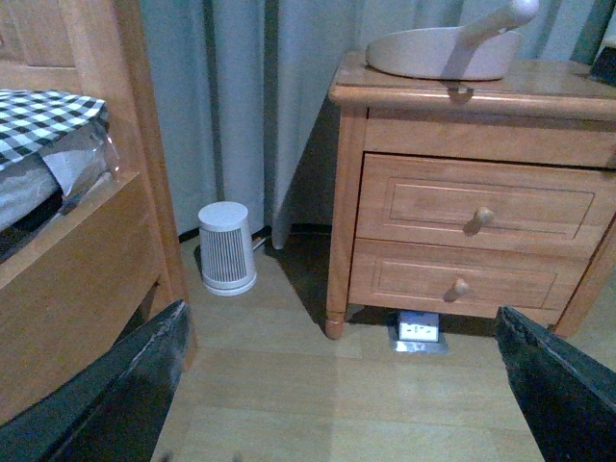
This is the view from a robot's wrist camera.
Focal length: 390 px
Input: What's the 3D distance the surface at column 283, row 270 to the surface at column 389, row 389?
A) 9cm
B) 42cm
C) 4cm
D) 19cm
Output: B)
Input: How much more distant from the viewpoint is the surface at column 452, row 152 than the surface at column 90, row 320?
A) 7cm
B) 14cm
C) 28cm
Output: B)
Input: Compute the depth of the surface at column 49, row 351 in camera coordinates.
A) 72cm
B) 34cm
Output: B)
